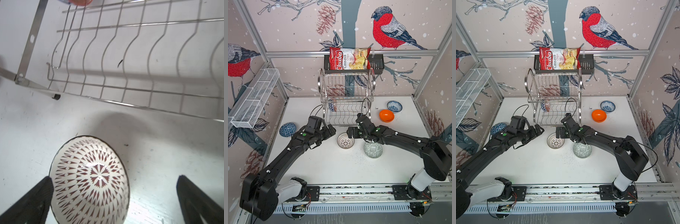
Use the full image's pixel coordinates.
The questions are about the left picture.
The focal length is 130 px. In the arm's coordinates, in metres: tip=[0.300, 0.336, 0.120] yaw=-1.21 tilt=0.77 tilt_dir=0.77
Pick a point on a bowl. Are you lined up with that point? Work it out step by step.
Bowl: at (89, 180)
Where the gripper would land if it went straight down: (138, 161)
Error right in the image ≈ -0.076 m
Error up in the image ≈ -0.030 m
Image right, in the arm's axes = (cos(yaw), sin(yaw)) = (cos(-1.21), sin(-1.21)) = (0.353, -0.936)
Image up, in the arm's axes = (-sin(yaw), cos(yaw)) = (0.936, 0.353)
Move = error right * image right + error up * image up = -0.076 * (0.353, -0.936) + (-0.030) * (0.936, 0.353) = (-0.055, 0.061) m
Goal = tip + move = (0.300, 0.336) + (-0.055, 0.061) = (0.245, 0.397) m
Distance to move = sqrt((-0.055)^2 + 0.061^2) = 0.082 m
Lined up (within 0.02 m)? 0.082 >= 0.02, so no
